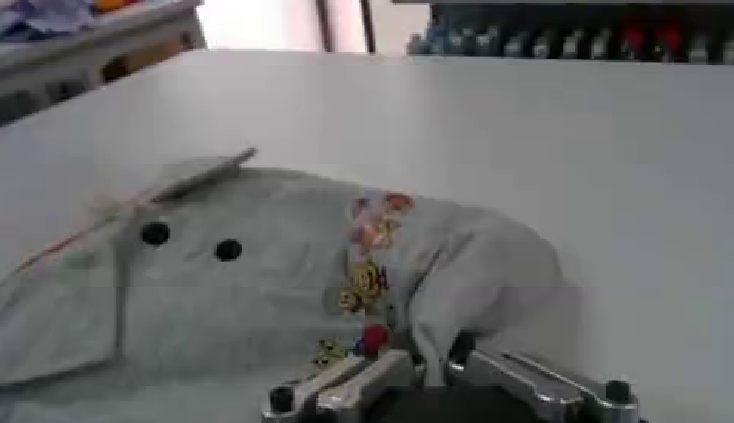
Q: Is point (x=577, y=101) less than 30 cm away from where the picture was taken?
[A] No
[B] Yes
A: [A] No
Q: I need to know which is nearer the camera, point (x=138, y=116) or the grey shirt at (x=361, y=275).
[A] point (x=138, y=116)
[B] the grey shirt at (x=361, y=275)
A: [B] the grey shirt at (x=361, y=275)
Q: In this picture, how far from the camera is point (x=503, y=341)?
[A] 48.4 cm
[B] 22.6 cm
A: [B] 22.6 cm
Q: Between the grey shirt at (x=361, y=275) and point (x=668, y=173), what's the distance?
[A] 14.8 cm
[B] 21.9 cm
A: [B] 21.9 cm
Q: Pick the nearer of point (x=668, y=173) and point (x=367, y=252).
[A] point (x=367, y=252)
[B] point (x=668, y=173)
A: [A] point (x=367, y=252)
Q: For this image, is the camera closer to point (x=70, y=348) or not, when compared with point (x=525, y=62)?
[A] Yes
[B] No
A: [A] Yes
